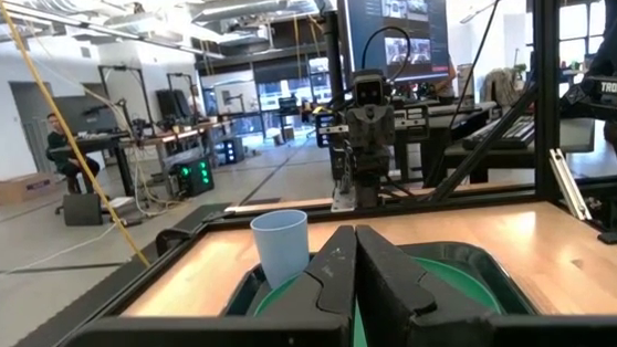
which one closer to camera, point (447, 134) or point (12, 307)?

Point (447, 134)

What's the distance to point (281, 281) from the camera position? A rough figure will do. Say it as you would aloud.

Forty-nine centimetres

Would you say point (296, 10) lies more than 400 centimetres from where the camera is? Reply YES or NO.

YES

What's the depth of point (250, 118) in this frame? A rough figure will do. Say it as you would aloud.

Five hundred eighty-one centimetres

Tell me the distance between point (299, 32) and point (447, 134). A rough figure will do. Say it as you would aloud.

Five hundred fourteen centimetres

